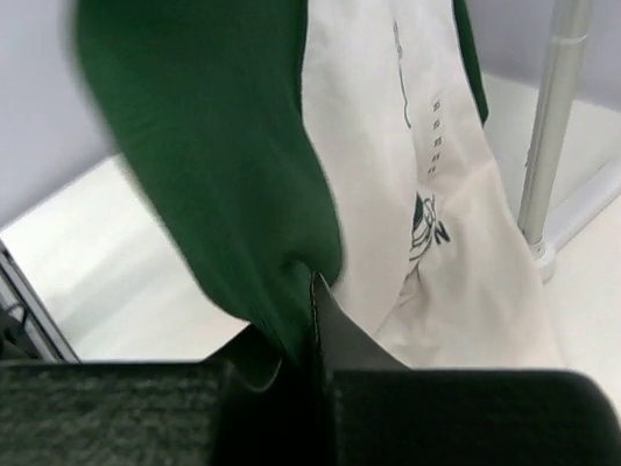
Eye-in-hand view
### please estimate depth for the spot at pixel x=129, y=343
It's roughly 52.0cm from the lens.

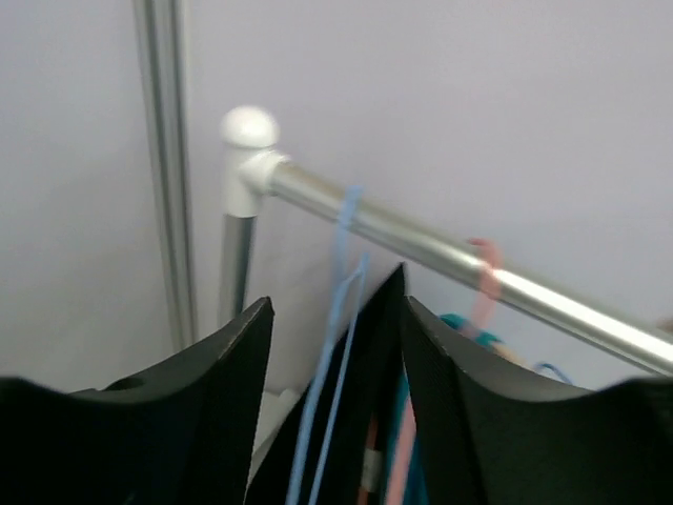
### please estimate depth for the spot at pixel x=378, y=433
It's roughly 33.2cm from the lens.

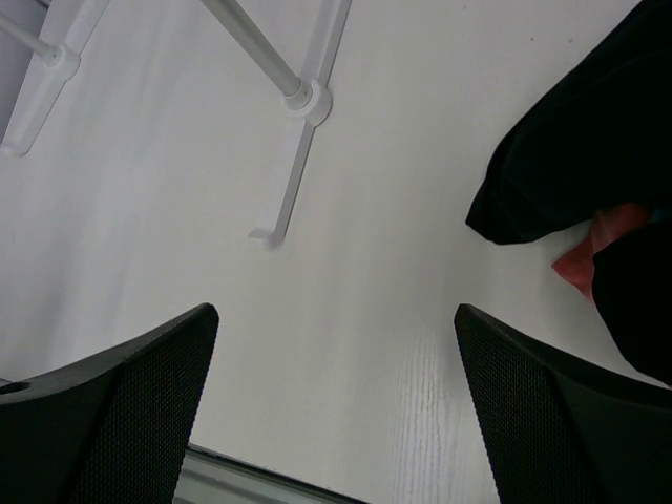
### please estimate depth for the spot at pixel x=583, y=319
It's roughly 34.4cm from the lens.

